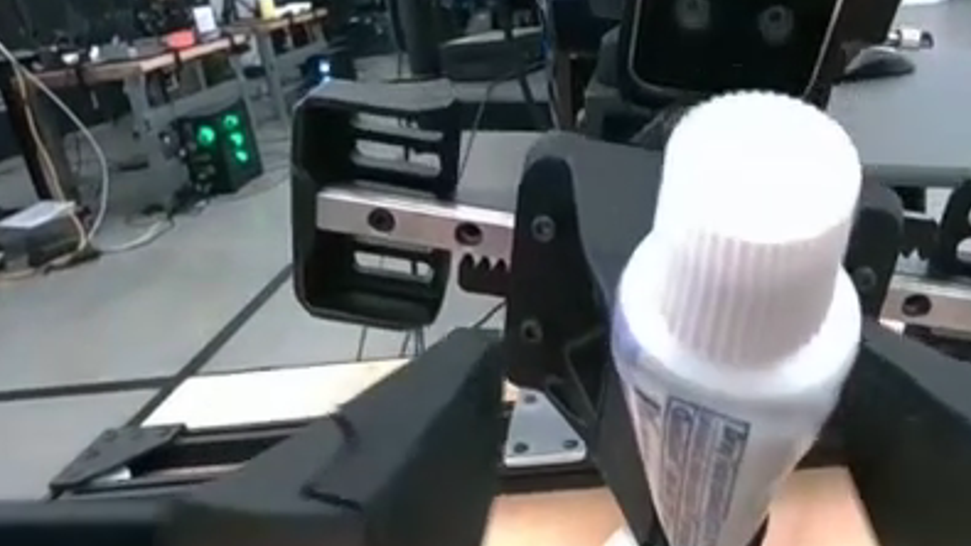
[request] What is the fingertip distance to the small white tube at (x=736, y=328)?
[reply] 38 millimetres, roughly.
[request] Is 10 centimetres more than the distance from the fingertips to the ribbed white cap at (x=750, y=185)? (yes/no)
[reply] Yes.
